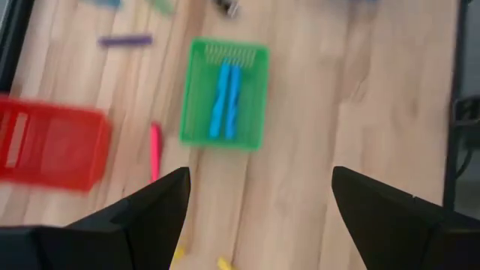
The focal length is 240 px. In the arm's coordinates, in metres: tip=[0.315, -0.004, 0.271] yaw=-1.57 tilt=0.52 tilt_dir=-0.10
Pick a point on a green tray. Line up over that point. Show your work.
Green tray: pixel (211, 51)
Going straight down, the gripper lands at: (240, 178)
Gap right in the image ≈ -0.046 m
Gap up in the image ≈ 0.191 m
Image right, in the arm's axes = (cos(yaw), sin(yaw)) = (cos(-1.57), sin(-1.57)) = (0.001, -1.000)
Image up, in the arm's axes = (-sin(yaw), cos(yaw)) = (1.000, 0.001)
Move = gap right * image right + gap up * image up = -0.046 * (0.001, -1.000) + 0.191 * (1.000, 0.001) = (0.191, 0.046) m
Target = tip + move = (0.315, -0.004) + (0.191, 0.046) = (0.506, 0.042) m
Distance to move = sqrt(0.191^2 + 0.046^2) = 0.196 m
Lined up before the move (within 0.02 m)? 0.196 >= 0.02, so no
